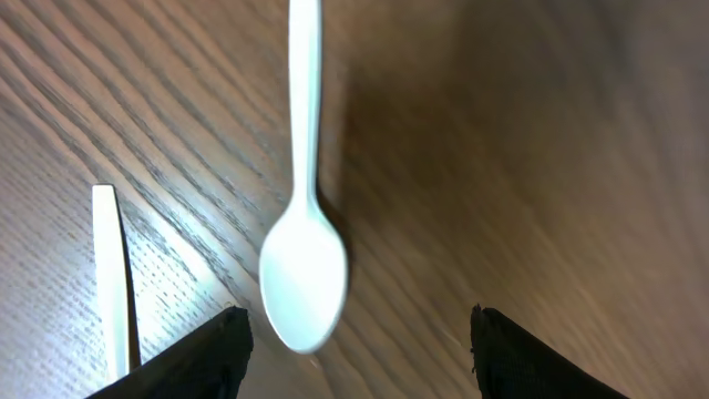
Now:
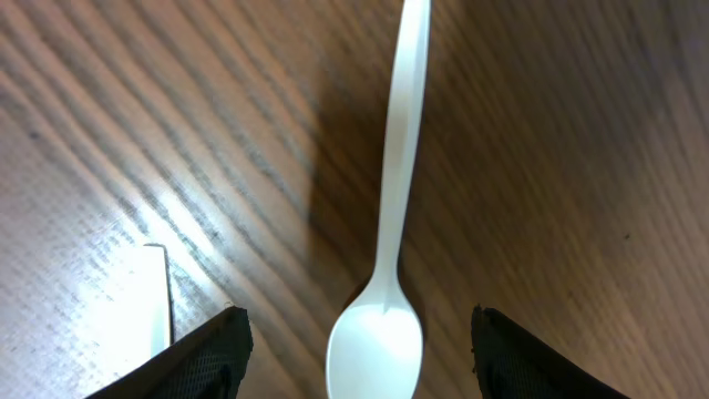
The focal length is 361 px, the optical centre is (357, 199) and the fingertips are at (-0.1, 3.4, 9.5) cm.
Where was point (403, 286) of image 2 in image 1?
[325, 210]
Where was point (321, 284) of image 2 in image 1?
[254, 213]
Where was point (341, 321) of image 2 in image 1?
[270, 243]
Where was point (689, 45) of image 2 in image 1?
out of view
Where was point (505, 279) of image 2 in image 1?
[418, 199]
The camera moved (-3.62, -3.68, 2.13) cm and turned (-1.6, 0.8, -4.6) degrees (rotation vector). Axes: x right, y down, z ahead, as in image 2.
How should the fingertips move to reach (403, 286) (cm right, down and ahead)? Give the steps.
Same point in image 1: (325, 210)
Lens distortion: small
Without the rotation = (325, 210) rotated by (1.6, -0.8, 4.6) degrees = (320, 197)
Shift in y = 197 - 286 = -89 px
Pixels from centre = 197 - 199 = -2 px
Depth = (focal length * move down - pixels from centre * move ahead) / shift = (361 * (-3.68) - (-2) * 2.13) / (-89) = (-1328.48 - (-4.26)) / (-89) = -1324.22 / (-89) = 14.9 cm
Right of the camera = (x - centre x) * depth / focal length = (403 - 357) * 14.9 / 361 = 1.9 cm
Down from the camera = (y - centre y) * depth / focal length = (286 - 199) * 14.9 / 361 = 3.6 cm
Offset = (right, down, depth) - fingertips = (1.9, 3.6, 14.9) - (-0.1, 3.4, 9.5) = (2.0, 0.2, 5.4) cm
Between the fingers? no
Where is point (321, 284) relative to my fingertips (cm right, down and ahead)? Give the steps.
Same point in image 1: (254, 213)
Lens distortion: small
Without the rotation = (254, 213) rotated by (1.6, -0.8, 4.6) degrees = (248, 194)
Shift in y = 194 - 284 = -90 px
Pixels from centre = 194 - 199 = -5 px
Depth = (focal length * move down - pixels from centre * move ahead) / shift = (361 * (-3.68) - (-5) * 2.13) / (-90) = (-1328.48 - (-10.65)) / (-90) = -1317.83 / (-90) = 14.6 cm
Right of the camera = (x - centre x) * depth / focal length = (321 - 357) * 14.6 / 361 = -1.5 cm
Down from the camera = (y - centre y) * depth / focal length = (284 - 199) * 14.6 / 361 = 3.4 cm
Offset = (right, down, depth) - fingertips = (-1.5, 3.4, 14.6) - (-0.1, 3.4, 9.5) = (-1.4, 0.0, 5.1) cm
Between the fingers? no
